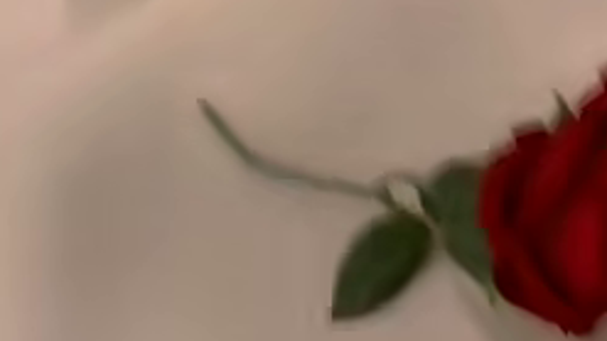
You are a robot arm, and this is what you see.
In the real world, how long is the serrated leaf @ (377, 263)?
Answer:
Approximately 6 centimeters.
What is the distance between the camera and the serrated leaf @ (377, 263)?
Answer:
It's 41 centimeters away.
